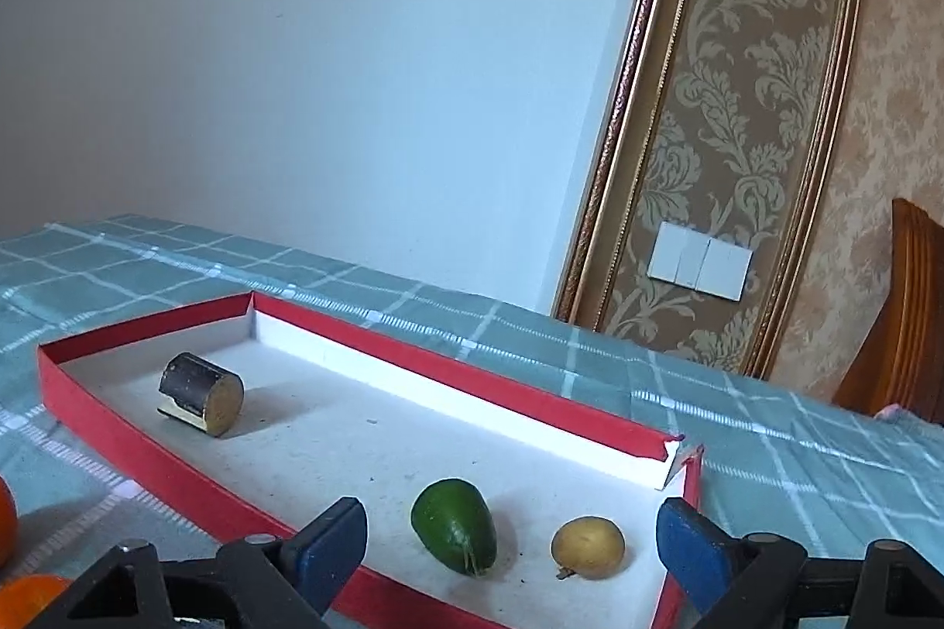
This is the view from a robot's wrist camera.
Looking through the camera, which side of the dark cut cylinder seen at (201, 393) does the avocado seen at (451, 518) not sit on, right or left?
left

If the small tan round fruit seen at (588, 547) were spun around to face directly toward the dark cut cylinder seen at (201, 393), which side of the picture would it be facing, left or right?
left

